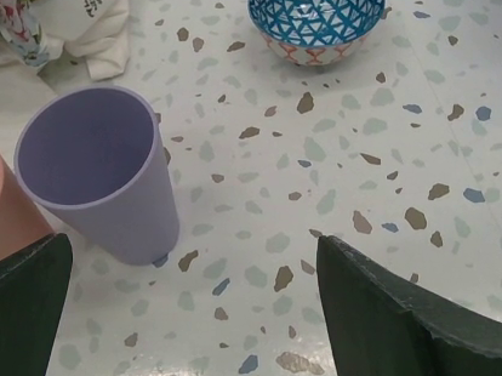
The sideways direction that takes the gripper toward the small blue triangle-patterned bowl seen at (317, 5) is right.
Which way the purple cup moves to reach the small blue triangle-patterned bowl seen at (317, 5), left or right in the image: right.
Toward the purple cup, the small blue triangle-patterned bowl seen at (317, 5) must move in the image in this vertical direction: down.
